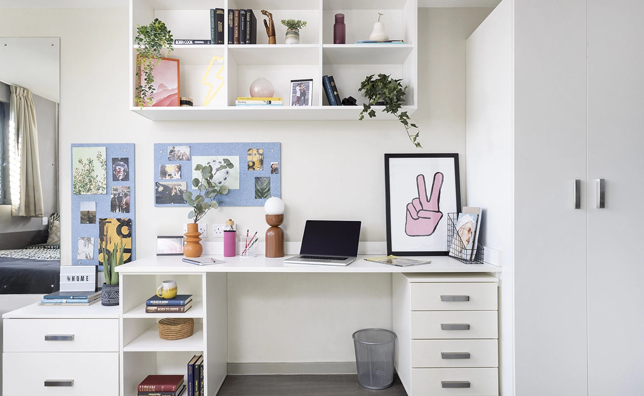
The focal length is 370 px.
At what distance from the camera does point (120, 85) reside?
2.45 meters

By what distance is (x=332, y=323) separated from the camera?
8.12 ft

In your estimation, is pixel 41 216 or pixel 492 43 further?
pixel 41 216

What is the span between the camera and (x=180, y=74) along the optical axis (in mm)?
2436

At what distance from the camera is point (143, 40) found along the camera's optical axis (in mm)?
2104

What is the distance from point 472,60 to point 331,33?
0.92 metres

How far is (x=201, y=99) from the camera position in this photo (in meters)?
2.45

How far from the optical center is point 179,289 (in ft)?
7.99

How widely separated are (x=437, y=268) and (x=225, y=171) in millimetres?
1462

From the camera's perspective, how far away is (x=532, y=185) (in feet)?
5.95

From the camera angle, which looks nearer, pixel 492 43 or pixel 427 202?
pixel 492 43

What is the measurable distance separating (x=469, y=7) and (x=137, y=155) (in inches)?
95.0

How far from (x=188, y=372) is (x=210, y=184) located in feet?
3.57

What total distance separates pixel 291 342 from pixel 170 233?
42.8 inches

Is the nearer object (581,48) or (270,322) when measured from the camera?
(581,48)

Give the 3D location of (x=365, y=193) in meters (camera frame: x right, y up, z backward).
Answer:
(0.29, 0.03, -2.46)

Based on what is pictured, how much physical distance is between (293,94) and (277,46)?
0.29 metres

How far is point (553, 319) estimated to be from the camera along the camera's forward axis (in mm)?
1813

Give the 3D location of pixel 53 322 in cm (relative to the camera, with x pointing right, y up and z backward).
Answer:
(-142, -66, -195)

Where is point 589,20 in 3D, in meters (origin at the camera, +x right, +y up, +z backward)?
(1.32, 0.88, -1.82)

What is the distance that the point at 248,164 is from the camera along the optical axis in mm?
2449
